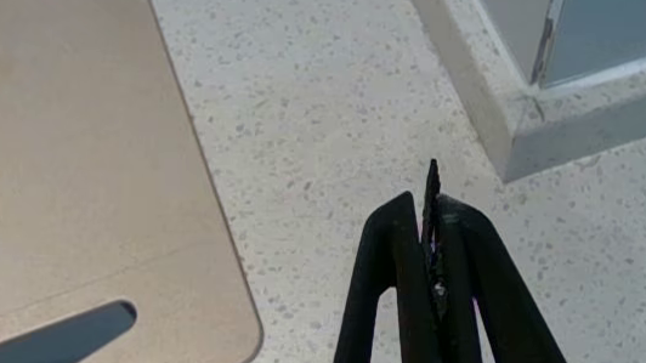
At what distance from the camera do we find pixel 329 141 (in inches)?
15.19

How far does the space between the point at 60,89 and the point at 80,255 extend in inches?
3.74

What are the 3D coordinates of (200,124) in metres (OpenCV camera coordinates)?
(-0.060, -0.028, 0.395)

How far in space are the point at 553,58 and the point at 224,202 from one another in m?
0.162

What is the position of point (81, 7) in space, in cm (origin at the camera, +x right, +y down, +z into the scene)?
(-12.8, -9.2, 43.0)

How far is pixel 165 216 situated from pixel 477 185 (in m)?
0.147

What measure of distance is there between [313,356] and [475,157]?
0.409 feet

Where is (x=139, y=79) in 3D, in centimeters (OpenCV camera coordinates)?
(-9.3, -5.1, 40.6)

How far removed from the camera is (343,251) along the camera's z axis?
0.355m

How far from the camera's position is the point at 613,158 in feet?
1.220

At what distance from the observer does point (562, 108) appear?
1.126 feet

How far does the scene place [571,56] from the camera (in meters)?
0.333

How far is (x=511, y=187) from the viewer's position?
36.8 centimetres

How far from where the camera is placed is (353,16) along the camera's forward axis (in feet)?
1.388

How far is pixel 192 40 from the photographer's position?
423 mm

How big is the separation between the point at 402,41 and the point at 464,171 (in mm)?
82

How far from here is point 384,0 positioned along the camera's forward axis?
428 millimetres

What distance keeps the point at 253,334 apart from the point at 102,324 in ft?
0.220
